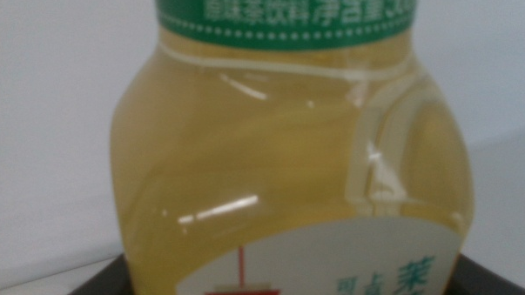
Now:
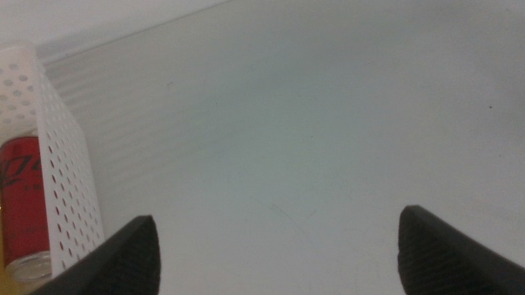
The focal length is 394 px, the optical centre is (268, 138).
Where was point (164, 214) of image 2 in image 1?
out of view
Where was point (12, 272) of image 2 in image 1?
out of view
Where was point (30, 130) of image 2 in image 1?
out of view
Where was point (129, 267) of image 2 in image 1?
on the gripper
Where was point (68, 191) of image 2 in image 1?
out of view
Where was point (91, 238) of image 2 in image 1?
out of view
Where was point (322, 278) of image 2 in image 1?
out of view
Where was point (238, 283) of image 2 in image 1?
out of view
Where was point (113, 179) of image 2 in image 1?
out of view
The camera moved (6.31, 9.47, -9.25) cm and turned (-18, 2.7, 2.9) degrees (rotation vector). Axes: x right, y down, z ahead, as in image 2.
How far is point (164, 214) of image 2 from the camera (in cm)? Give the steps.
Match in image 1: out of view, so can't triangulate
Estimated depth ≈ 43.4 cm
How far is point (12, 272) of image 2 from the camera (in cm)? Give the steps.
Match in image 1: out of view, so can't triangulate
Estimated depth ≈ 33.6 cm
